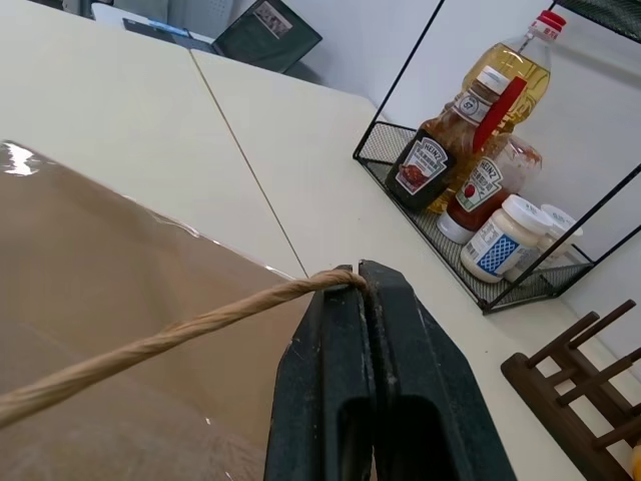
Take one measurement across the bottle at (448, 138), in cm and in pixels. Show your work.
Actual span ≈ 18.4 cm
Endpoints: (398, 199), (501, 75)
Span in pixels = √((501 − 398)² + (199 − 75)²) = 161 px
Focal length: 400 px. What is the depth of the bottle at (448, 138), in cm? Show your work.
Distance = focal length × actual span ÷ span in pixels = 400 × 18.4 ÷ 161 = 45.7 cm
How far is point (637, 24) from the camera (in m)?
0.411
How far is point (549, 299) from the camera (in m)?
0.516
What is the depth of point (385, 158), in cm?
61.2
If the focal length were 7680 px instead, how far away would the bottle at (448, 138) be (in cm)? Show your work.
Distance = focal length × actual span ÷ span in pixels = 7680 × 18.4 ÷ 161 = 877.7 cm
